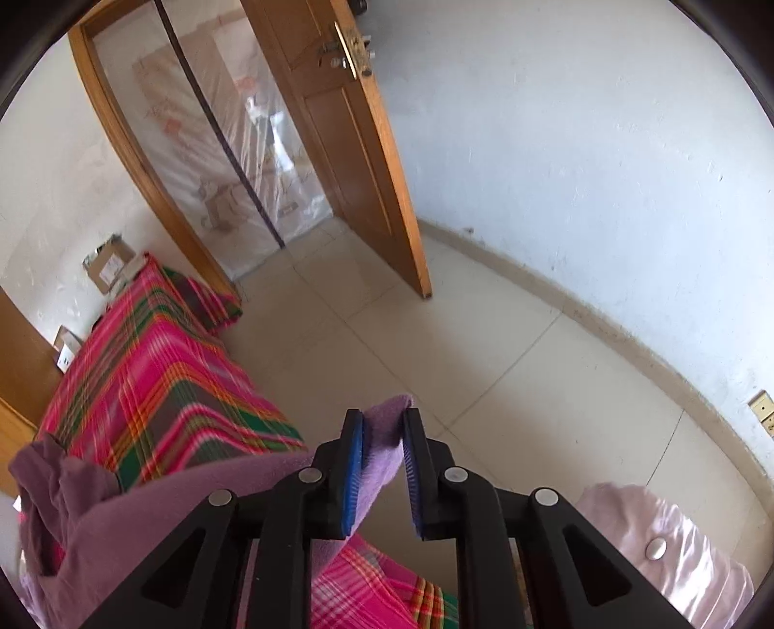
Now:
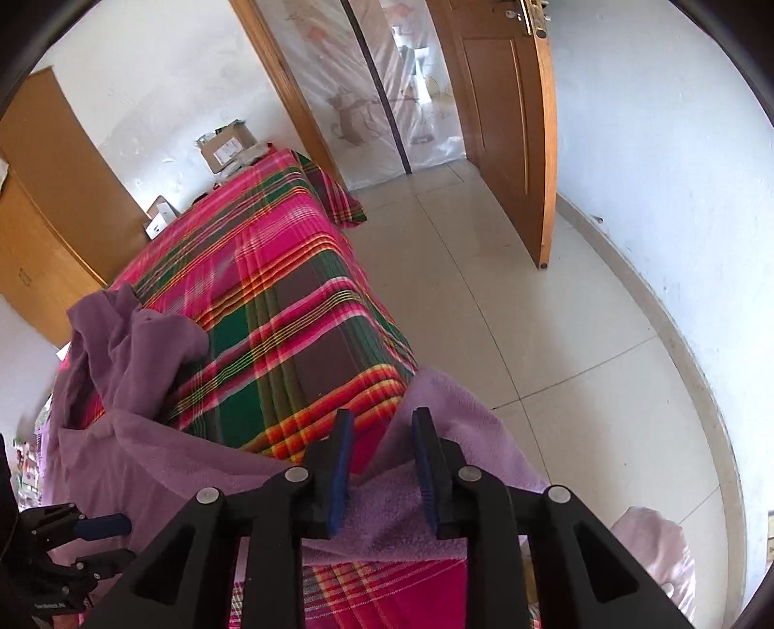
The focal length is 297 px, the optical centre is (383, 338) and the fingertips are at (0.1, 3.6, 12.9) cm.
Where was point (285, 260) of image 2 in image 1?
[153, 395]
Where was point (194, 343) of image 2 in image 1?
[107, 487]
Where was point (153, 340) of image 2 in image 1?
[78, 492]
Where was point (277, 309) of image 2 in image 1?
[154, 444]
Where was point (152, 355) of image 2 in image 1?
[81, 504]
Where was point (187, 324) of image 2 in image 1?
[98, 472]
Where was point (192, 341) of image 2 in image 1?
[105, 485]
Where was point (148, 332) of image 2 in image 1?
[73, 485]
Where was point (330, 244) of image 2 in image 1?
[182, 373]
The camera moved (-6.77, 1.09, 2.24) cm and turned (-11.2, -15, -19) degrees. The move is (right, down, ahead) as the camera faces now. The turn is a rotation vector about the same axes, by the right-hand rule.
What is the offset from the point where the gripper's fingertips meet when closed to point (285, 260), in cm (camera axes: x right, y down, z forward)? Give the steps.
In image 1: (153, 395)
Lens distortion: too large to triangulate
Estimated depth: about 23.5 cm
Right of the camera: about -8.3 cm
Down from the camera: about -6.7 cm
From the fingertips = (right, down, depth) - fingertips = (-8.3, -6.7, 23.5) - (0.1, 3.6, 12.9) = (-8.4, -10.3, 10.6) cm
Between the fingers? no
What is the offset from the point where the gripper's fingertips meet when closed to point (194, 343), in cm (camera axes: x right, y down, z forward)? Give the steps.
In image 1: (107, 487)
Lens distortion: too large to triangulate
Estimated depth: about 20.0 cm
Right of the camera: about -15.0 cm
Down from the camera: about 0.4 cm
From the fingertips = (right, down, depth) - fingertips = (-15.0, 0.4, 20.0) - (0.1, 3.6, 12.9) = (-15.1, -3.2, 7.1) cm
Between the fingers? no
